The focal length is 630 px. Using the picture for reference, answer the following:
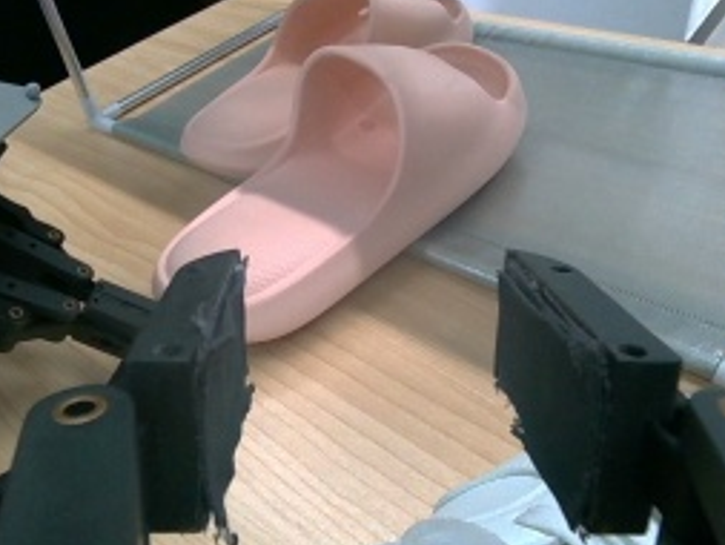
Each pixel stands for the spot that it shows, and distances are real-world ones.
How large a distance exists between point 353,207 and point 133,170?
19.5cm

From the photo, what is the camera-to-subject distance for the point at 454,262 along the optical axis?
1.051 ft

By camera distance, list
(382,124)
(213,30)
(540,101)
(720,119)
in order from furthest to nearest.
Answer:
(213,30) > (540,101) > (720,119) > (382,124)

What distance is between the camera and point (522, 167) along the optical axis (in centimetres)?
37.7

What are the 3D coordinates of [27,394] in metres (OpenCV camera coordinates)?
(-0.163, 0.059, 0.291)

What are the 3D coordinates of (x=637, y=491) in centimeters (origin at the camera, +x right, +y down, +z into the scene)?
(3.3, 2.7, 7.8)

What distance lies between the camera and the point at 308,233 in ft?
1.016

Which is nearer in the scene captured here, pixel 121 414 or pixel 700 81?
pixel 121 414

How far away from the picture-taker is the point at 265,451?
25.8 centimetres

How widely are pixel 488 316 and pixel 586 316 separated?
0.218 metres

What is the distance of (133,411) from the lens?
6.5 centimetres

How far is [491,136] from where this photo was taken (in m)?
0.346

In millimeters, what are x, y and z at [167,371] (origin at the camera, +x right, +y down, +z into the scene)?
(-22, 11, 69)

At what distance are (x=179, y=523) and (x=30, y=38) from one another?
137.4cm

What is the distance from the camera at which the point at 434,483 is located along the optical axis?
9.49 inches

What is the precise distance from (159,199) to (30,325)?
6.90 inches

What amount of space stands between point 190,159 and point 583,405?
1.145 ft

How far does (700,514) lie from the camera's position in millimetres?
67

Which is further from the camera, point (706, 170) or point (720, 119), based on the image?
point (720, 119)

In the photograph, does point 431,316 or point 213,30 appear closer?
point 431,316

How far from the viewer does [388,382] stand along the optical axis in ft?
0.907

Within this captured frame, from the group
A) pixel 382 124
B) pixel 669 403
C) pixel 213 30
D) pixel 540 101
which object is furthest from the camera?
pixel 213 30

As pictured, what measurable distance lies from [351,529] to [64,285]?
6.19 inches
